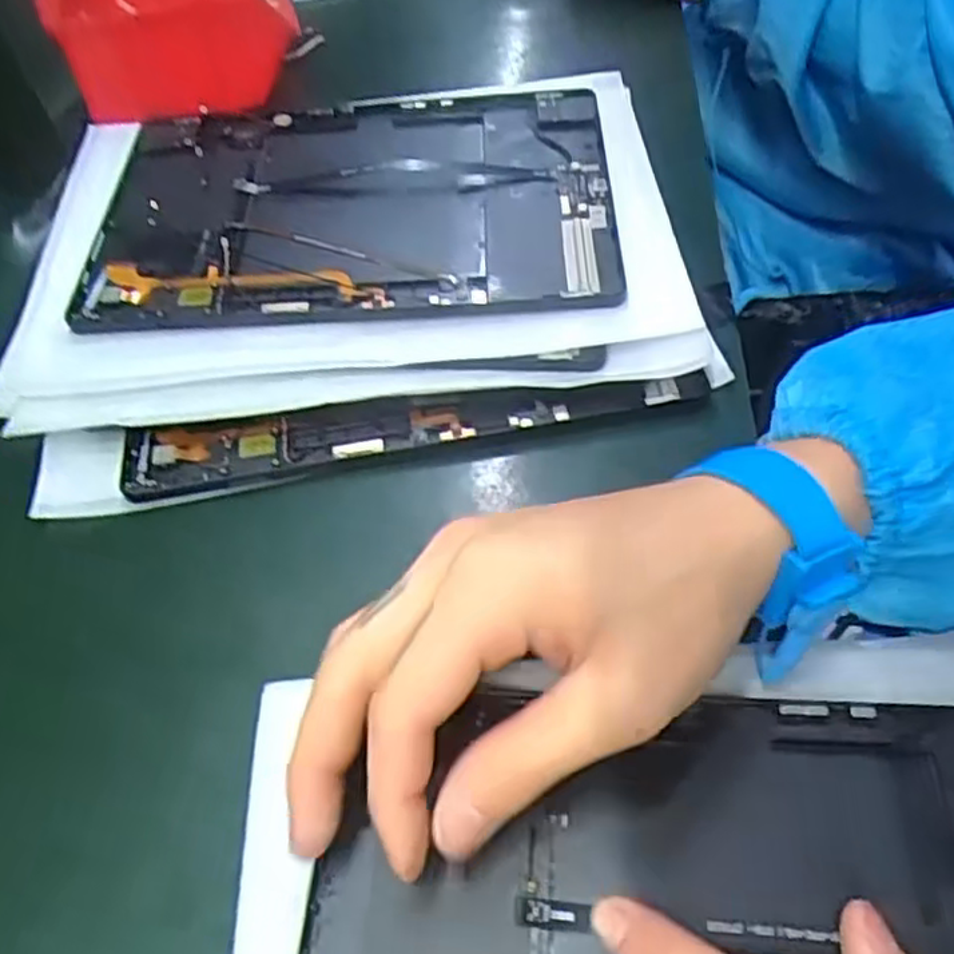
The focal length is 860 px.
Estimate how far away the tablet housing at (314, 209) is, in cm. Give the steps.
Opposite edges: (102, 223), (612, 195)
Physical span ≈ 23.9 cm
Span in the image = √((612 - 102)² + (223 - 195)²) = 511 px
Depth = focal length × physical span / span in the image = 860 × 23.9 / 511 = 40.2 cm
